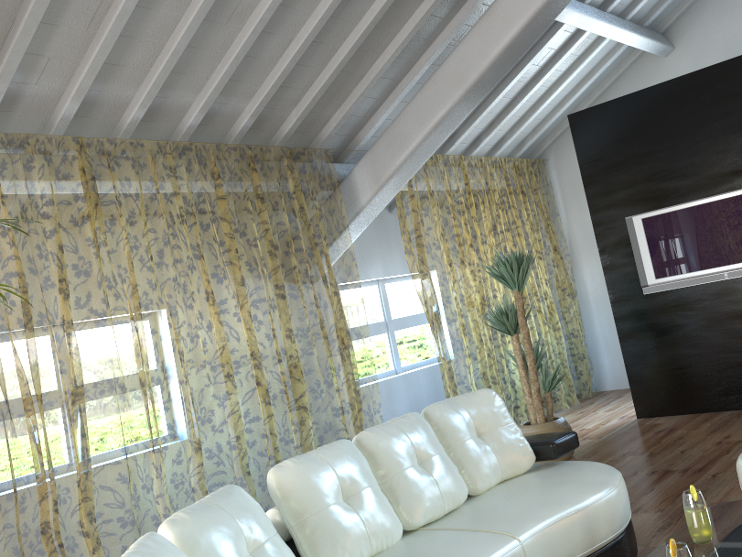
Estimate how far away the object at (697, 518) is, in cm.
264.6
